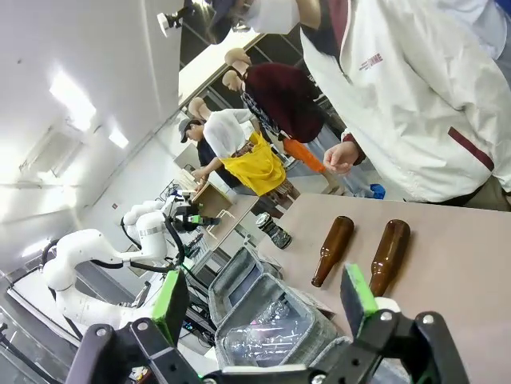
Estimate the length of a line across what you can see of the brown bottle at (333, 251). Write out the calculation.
Real size ≈ 5.4 cm
Endpoints: (322, 247), (342, 256)
Apparent size = √((342 − 322)² + (256 − 247)²) = 22 px
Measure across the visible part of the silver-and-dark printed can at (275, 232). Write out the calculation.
Real size ≈ 14.2 cm
Endpoints: (258, 215), (288, 245)
Apparent size = √((288 − 258)² + (245 − 215)²) = 42 px
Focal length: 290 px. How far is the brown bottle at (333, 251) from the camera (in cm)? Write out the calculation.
Distance = focal length × real size / apparent size = 290 × 5.4 / 22 = 71.2 cm
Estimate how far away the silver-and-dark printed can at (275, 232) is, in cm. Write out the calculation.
Distance = focal length × real size / apparent size = 290 × 14.2 / 42 = 98.0 cm
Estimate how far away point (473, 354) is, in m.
0.26
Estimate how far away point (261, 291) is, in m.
0.72
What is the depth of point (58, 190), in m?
3.27
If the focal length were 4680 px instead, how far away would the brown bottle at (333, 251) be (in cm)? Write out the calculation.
Distance = focal length × real size / apparent size = 4680 × 5.4 / 22 = 1148.7 cm
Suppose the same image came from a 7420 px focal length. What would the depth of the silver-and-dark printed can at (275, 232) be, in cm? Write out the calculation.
Distance = focal length × real size / apparent size = 7420 × 14.2 / 42 = 2508.7 cm
